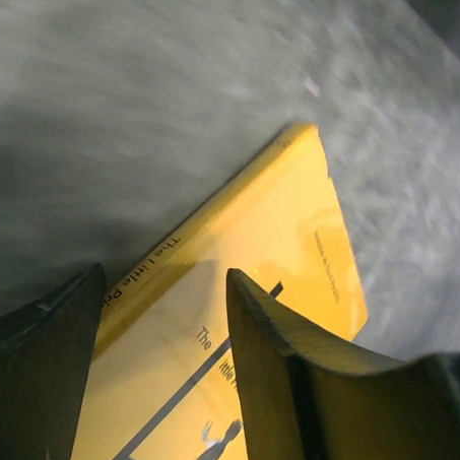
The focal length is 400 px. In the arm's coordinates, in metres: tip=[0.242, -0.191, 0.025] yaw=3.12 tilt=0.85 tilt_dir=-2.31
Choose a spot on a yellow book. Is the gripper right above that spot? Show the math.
Yellow book: at (161, 406)
Going straight down, the gripper lands at: (158, 274)
Gap right in the image ≈ -0.001 m
Gap up in the image ≈ -0.058 m
Image right, in the arm's axes = (cos(yaw), sin(yaw)) = (cos(3.12), sin(3.12)) = (-1.000, 0.022)
Image up, in the arm's axes = (-sin(yaw), cos(yaw)) = (-0.022, -1.000)
Move = gap right × image right + gap up × image up = -0.001 × (-1.000, 0.022) + (-0.058) × (-0.022, -1.000) = (0.002, 0.058) m
Goal = tip + move = (0.242, -0.191) + (0.002, 0.058) = (0.244, -0.133) m
Distance to move = √(0.002² + 0.058²) = 0.058 m
Lined up (within 0.02 m)? 0.058 ≥ 0.02, so no
